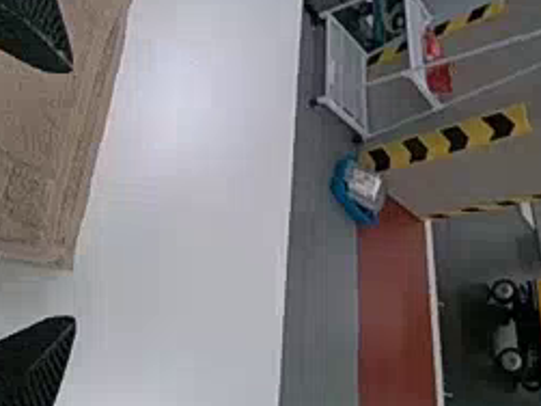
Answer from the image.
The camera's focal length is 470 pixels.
The point at (37, 294) is less than 0.1 m from camera, true? Return JSON.
=> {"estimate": false}
the depth at the point at (89, 309)? I need it in meters. Return JSON.
=> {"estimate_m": 0.30}
What distance separates the point at (356, 253) from the camera? I need it in meters. Return JSON.
=> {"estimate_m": 2.23}
The point at (412, 76) or the point at (421, 247): which one is farther away from the camera? Return JSON.
=> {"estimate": "point at (421, 247)"}
Report the depth value at the point at (397, 106). I need it in meters. Return JSON.
=> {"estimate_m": 2.33}
